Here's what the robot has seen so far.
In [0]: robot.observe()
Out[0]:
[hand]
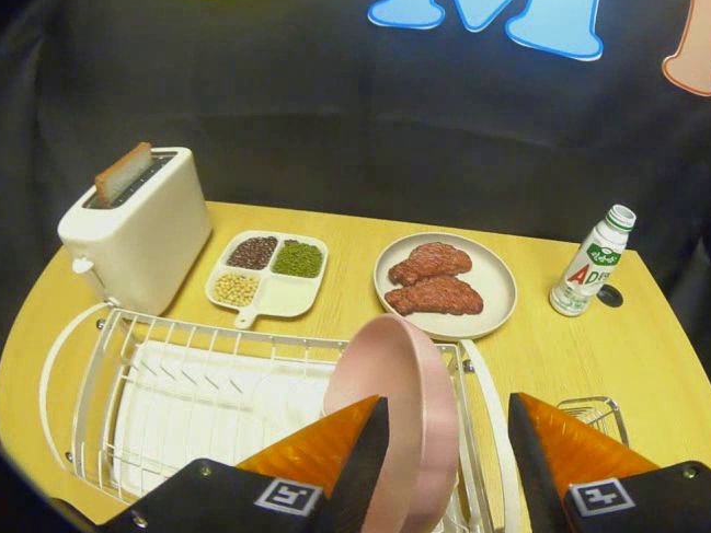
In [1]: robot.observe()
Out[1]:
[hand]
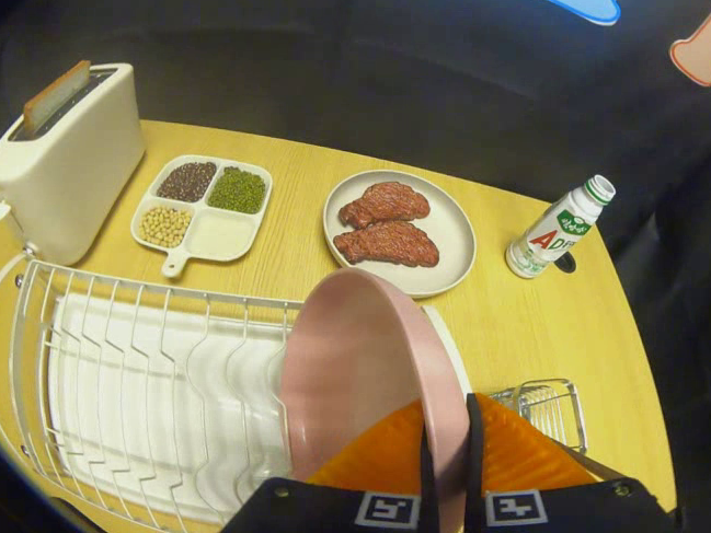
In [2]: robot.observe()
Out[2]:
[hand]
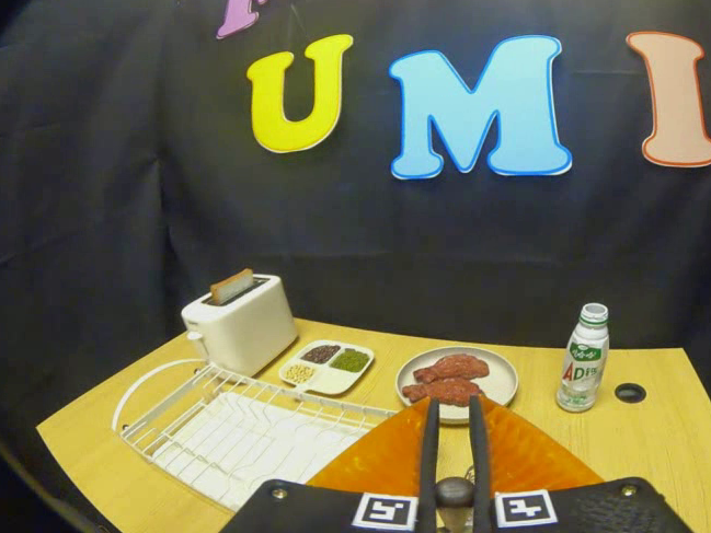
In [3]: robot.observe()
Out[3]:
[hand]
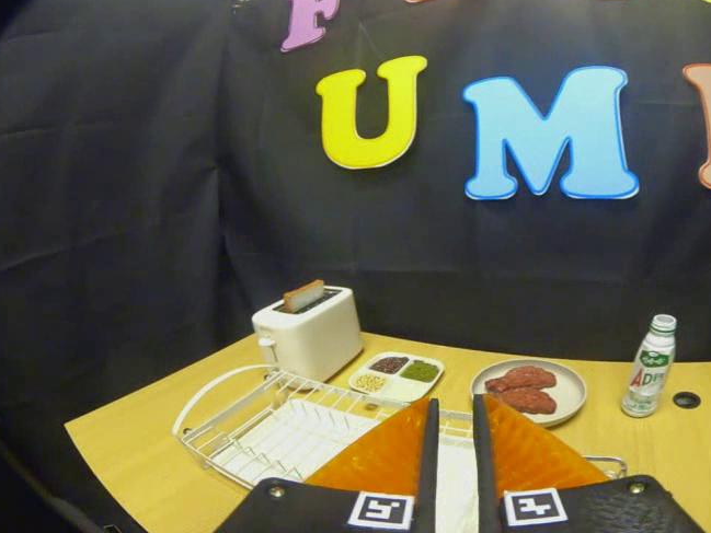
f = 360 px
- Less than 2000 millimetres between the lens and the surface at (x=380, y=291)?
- yes
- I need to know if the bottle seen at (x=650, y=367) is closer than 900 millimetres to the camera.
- yes
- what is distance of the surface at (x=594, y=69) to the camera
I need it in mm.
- Around 483 millimetres.
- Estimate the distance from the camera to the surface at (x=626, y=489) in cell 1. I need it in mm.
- It's roughly 48 millimetres from the lens.
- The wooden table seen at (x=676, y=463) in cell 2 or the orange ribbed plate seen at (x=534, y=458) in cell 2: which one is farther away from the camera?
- The wooden table is further.
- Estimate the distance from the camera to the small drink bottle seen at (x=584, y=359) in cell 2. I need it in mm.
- The depth is 389 millimetres.
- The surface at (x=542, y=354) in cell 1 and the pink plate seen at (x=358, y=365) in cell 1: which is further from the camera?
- The surface at (x=542, y=354) in cell 1 is deeper.
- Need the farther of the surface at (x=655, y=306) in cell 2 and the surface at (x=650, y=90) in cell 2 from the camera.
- Looks like the surface at (x=655, y=306) in cell 2.
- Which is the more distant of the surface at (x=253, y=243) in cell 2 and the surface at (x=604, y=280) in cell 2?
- Looks like the surface at (x=253, y=243) in cell 2.
